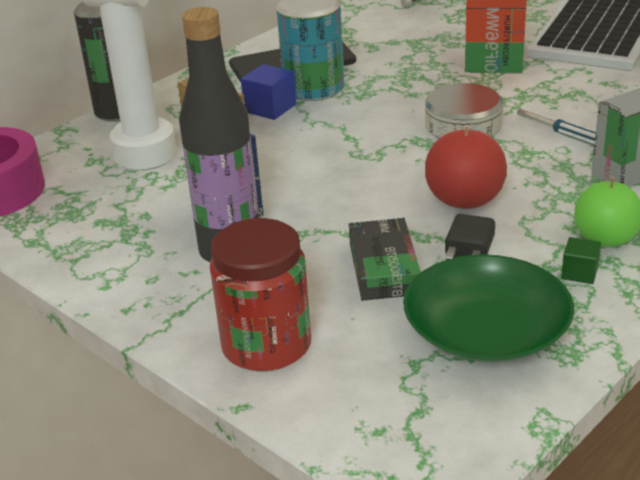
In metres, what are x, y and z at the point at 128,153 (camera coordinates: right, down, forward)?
(-0.202, -0.091, 1.085)

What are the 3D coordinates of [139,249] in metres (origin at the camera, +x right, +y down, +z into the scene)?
(-0.171, 0.009, 0.974)

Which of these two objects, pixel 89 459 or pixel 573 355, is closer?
pixel 573 355

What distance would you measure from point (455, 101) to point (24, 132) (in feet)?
1.513

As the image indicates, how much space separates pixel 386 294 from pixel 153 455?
872 millimetres

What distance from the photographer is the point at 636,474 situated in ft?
6.226

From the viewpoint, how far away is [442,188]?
0.969 metres

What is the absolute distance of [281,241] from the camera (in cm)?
78.3

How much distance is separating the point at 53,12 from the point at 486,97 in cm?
51.9

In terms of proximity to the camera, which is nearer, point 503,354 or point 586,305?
point 503,354

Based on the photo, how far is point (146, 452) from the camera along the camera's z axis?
1.624 m

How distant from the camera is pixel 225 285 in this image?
30.47 inches

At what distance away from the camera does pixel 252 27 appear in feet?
4.821

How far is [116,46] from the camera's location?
1.032m

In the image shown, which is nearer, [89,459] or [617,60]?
[617,60]

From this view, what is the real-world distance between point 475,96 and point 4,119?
553 mm

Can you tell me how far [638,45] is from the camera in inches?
49.53
